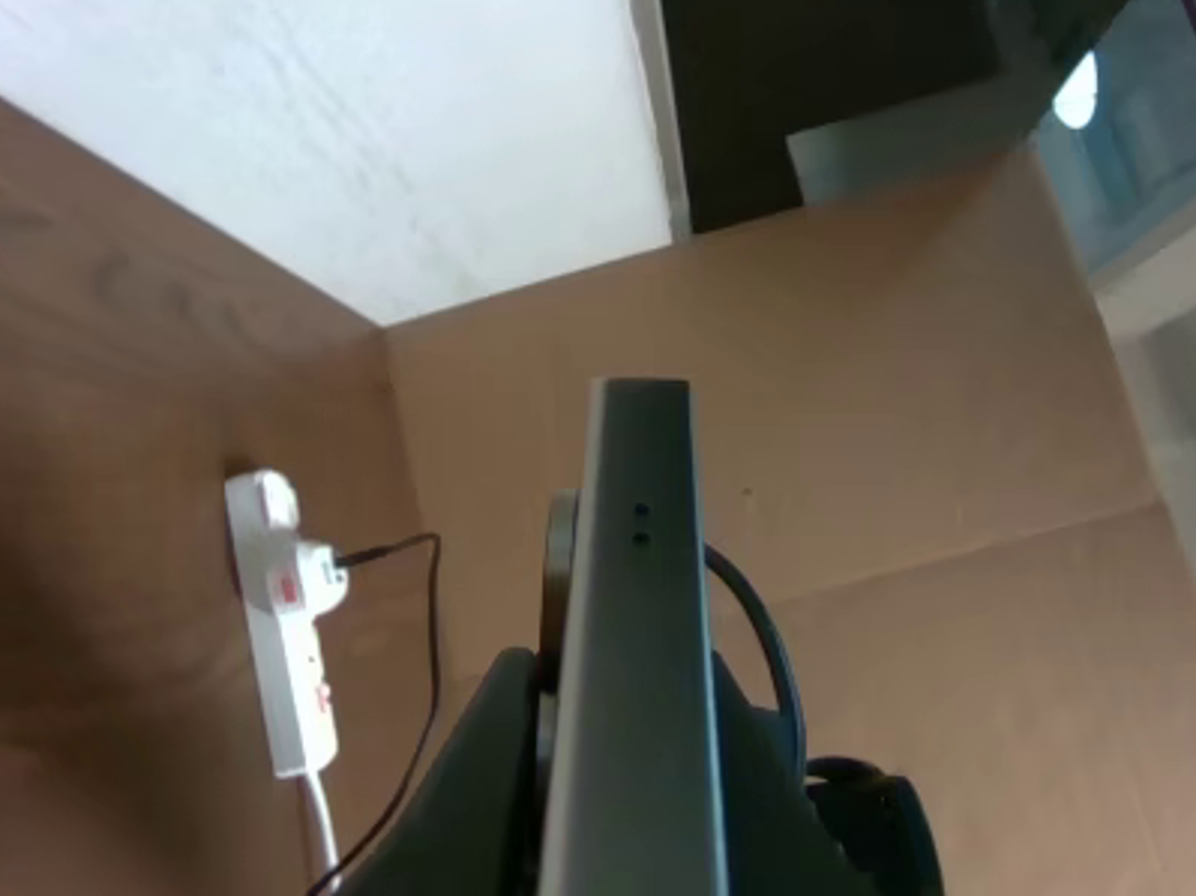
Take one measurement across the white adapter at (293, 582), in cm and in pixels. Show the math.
True size ≈ 20.5 cm
Opposite edges: (272, 471), (327, 763)
Apparent size = √((327 - 272)² + (763 - 471)²) = 297 px
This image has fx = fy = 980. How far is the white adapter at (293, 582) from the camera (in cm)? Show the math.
Depth = focal length · true size / apparent size = 980 · 20.5 / 297 = 67.6 cm
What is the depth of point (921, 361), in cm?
103.8
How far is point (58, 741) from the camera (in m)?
0.459
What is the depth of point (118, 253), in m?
0.631
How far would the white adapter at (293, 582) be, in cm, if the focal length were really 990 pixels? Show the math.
Depth = focal length · true size / apparent size = 990 · 20.5 / 297 = 68.3 cm
